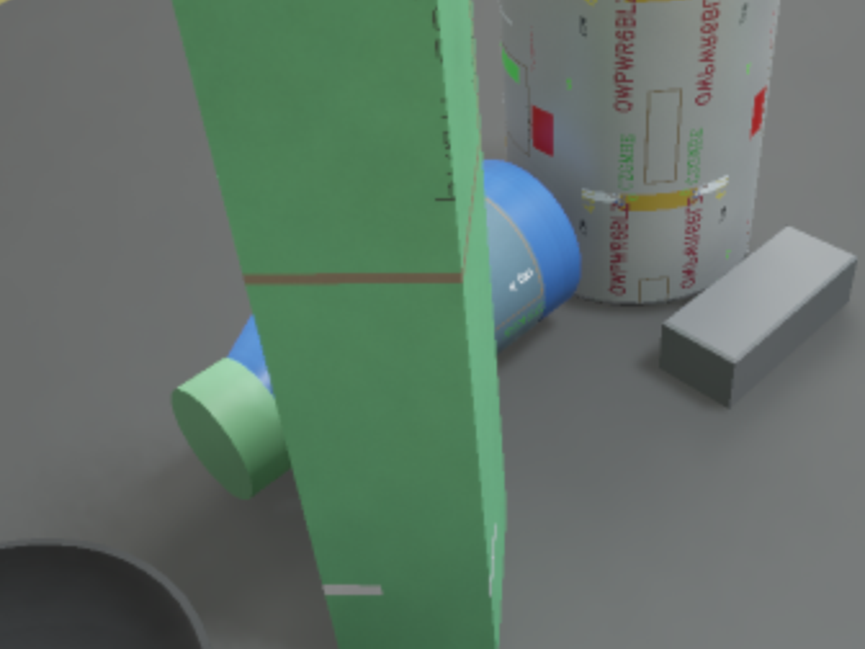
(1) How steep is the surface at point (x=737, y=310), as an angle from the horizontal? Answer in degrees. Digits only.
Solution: 0
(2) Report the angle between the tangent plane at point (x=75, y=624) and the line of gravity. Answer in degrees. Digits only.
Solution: 28
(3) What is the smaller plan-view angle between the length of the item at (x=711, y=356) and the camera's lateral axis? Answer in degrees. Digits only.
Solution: 42
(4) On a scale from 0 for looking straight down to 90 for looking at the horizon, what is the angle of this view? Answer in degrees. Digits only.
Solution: 49
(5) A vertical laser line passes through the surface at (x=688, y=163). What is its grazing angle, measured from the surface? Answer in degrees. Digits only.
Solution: 0
